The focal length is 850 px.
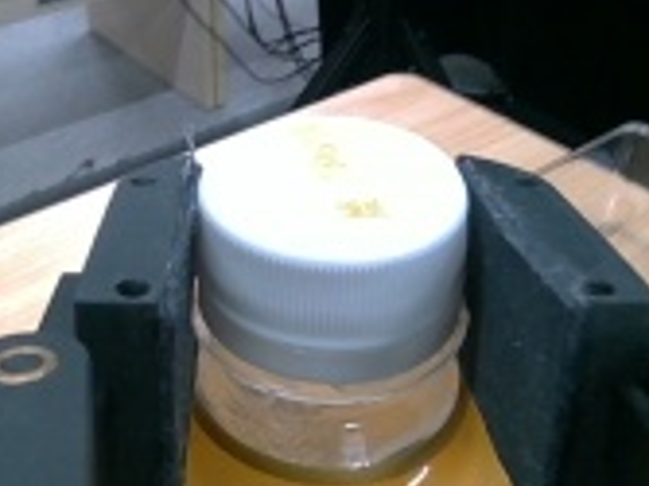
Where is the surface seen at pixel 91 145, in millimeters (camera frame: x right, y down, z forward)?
(-503, -209, 1765)

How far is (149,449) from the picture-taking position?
7.5cm

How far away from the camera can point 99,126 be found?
182.5 cm

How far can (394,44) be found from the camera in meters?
1.659

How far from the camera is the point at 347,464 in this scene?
0.088 meters

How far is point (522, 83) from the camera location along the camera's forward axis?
1.747 meters

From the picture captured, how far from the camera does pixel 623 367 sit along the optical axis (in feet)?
0.247

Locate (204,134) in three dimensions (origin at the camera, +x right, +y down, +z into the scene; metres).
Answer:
(-0.268, -0.240, 1.831)

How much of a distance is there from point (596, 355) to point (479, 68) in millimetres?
1818

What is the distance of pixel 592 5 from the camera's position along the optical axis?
1.546 m

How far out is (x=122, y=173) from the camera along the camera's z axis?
5.566 feet

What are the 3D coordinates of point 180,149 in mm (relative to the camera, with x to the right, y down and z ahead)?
(-313, -202, 1795)

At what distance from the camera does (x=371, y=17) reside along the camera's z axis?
161.8 cm

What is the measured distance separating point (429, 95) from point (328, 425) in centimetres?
66.4
